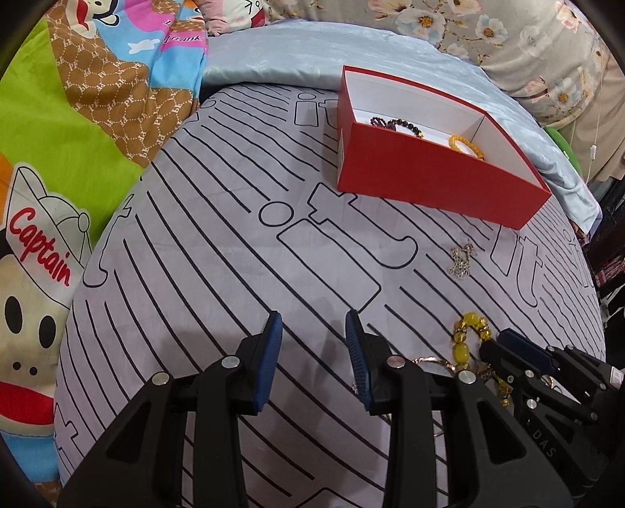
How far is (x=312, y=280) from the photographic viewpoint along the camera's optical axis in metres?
0.153

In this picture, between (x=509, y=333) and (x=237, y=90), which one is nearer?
(x=509, y=333)

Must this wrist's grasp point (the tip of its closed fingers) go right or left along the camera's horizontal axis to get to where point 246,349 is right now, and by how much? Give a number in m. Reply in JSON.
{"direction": "left", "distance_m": 0.026}

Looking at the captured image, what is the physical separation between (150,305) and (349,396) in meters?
0.136

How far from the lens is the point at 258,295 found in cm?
14.4

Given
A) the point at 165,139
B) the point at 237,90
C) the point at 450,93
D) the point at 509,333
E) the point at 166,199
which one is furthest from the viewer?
the point at 450,93

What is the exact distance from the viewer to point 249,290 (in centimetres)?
14.4

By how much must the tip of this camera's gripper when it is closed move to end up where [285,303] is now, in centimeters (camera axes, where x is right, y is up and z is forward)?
(-1.6, 0.5, 1.3)

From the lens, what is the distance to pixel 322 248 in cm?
16.6

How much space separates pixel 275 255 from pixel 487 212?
0.207 metres

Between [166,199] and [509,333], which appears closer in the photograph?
[509,333]

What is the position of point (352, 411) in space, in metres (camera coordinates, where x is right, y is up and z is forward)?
(0.022, -0.090, 0.114)

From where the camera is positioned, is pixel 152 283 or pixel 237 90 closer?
pixel 152 283

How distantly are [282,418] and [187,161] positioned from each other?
0.227 metres

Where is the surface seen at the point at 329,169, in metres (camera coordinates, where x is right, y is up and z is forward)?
(0.016, 0.078, 0.211)

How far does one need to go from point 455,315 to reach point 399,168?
0.387 ft

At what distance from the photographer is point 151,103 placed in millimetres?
256

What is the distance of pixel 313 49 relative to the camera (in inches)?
14.33

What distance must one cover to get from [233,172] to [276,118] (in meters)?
0.109

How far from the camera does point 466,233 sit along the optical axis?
0.619 ft

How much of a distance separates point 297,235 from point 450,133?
0.309m

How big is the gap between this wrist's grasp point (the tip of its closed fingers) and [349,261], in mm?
51

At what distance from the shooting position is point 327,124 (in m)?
0.257

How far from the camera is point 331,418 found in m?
0.111

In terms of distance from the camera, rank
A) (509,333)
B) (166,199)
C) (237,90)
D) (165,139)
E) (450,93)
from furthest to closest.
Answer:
(450,93), (237,90), (165,139), (166,199), (509,333)

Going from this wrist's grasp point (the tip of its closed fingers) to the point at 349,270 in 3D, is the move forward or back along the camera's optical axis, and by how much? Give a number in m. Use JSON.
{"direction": "forward", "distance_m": 0.029}

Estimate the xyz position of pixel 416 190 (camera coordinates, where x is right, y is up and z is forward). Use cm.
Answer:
(8.7, 5.3, 18.5)
